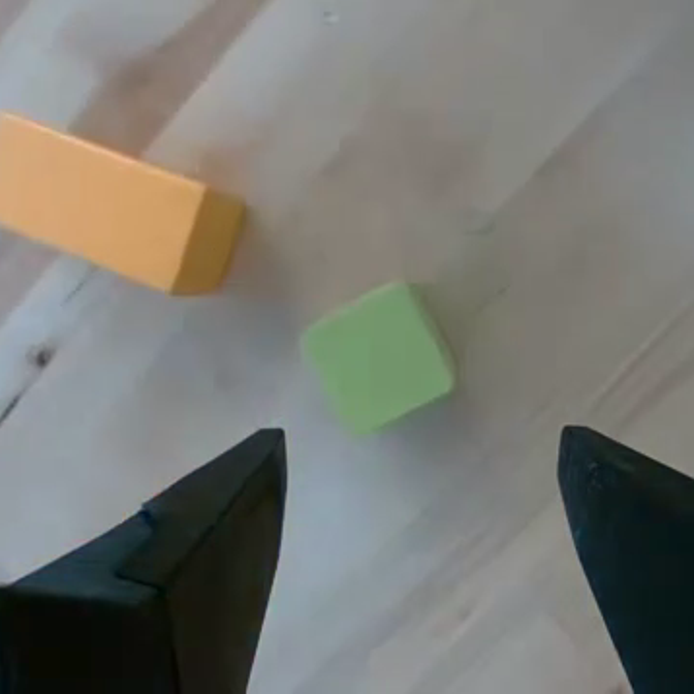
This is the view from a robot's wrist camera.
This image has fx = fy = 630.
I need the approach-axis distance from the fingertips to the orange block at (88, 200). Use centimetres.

6.7 centimetres

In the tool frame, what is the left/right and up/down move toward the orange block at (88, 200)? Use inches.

Left by 3.3 inches and up by 1.5 inches

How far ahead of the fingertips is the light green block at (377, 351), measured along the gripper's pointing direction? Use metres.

0.047 metres

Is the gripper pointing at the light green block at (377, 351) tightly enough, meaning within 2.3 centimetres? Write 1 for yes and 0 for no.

1

